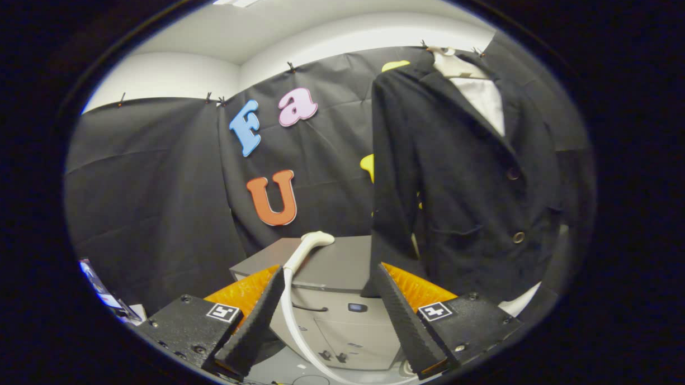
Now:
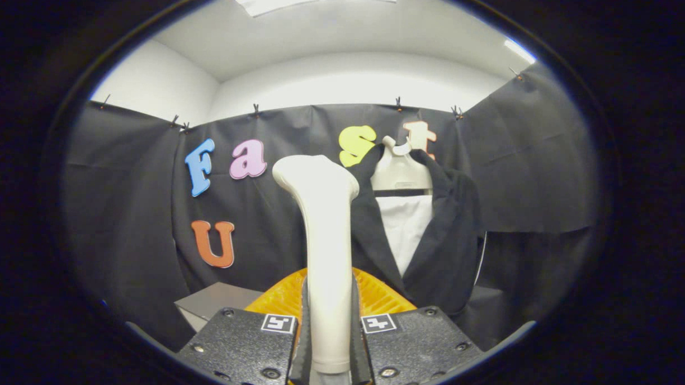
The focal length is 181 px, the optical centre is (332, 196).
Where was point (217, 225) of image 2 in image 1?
[275, 177]
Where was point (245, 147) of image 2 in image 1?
[290, 97]
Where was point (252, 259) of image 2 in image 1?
[317, 204]
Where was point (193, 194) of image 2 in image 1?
[244, 154]
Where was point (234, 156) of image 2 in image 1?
[280, 107]
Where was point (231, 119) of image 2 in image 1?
[267, 80]
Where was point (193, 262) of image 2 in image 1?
[251, 227]
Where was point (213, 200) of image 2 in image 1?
[267, 153]
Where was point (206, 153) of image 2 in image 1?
[250, 113]
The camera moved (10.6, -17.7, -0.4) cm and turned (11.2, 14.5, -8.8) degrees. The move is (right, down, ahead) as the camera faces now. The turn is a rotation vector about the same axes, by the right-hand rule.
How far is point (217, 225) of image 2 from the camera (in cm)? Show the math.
Same point in image 1: (275, 177)
Lens distortion: too large to triangulate
Depth ≈ 75.6 cm
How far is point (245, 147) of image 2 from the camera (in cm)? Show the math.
Same point in image 1: (290, 97)
Lens distortion: too large to triangulate
Depth ≈ 77.8 cm
